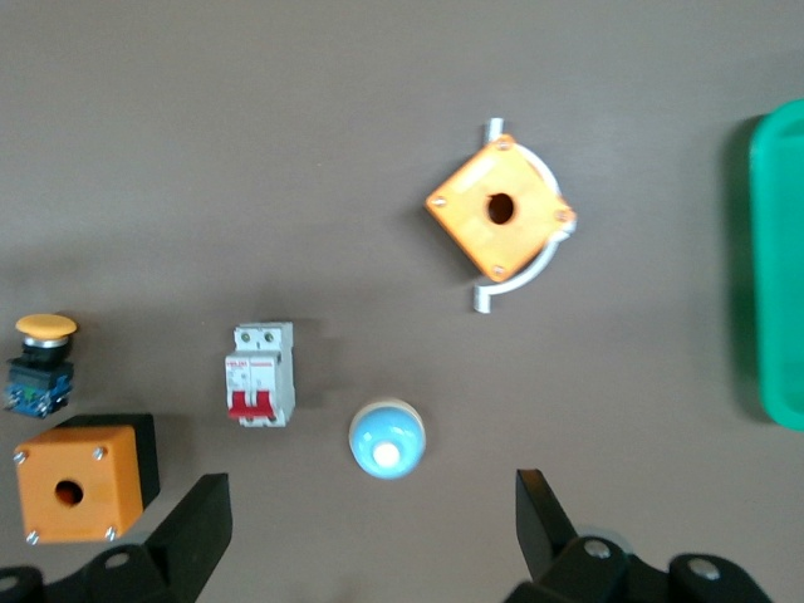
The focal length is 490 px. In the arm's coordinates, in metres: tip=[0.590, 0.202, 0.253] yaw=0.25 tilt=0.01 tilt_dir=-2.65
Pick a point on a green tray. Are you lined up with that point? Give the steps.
Green tray: pixel (776, 145)
Going straight down, the gripper lands at: (393, 339)
Offset right in the picture ≈ 0.314 m
Offset up in the picture ≈ 0.155 m
Picture right, in the arm's axes = (cos(yaw), sin(yaw)) = (cos(0.25), sin(0.25)) = (0.969, 0.247)
Picture up, in the arm's axes = (-sin(yaw), cos(yaw)) = (-0.247, 0.969)
Move = offset right × picture right + offset up × picture up = 0.314 × (0.969, 0.247) + 0.155 × (-0.247, 0.969) = (0.266, 0.228) m
Target = tip + move = (0.590, 0.202) + (0.266, 0.228) = (0.856, 0.430) m
Distance to move = √(0.266² + 0.228²) = 0.350 m
Lined up (within 0.02 m)? 0.350 ≥ 0.02, so no
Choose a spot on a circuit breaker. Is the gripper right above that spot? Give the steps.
Circuit breaker: pixel (260, 392)
Going straight down, the gripper lands at: (393, 339)
Offset right in the picture ≈ -0.093 m
Offset up in the picture ≈ -0.025 m
Picture right, in the arm's axes = (cos(yaw), sin(yaw)) = (cos(0.25), sin(0.25)) = (0.969, 0.247)
Picture up, in the arm's axes = (-sin(yaw), cos(yaw)) = (-0.247, 0.969)
Move = offset right × picture right + offset up × picture up = -0.093 × (0.969, 0.247) + (-0.025) × (-0.247, 0.969) = (-0.084, -0.047) m
Target = tip + move = (0.590, 0.202) + (-0.084, -0.047) = (0.506, 0.155) m
Distance to move = √((-0.084)² + (-0.047)²) = 0.096 m
Lined up (within 0.02 m)? 0.096 ≥ 0.02, so no
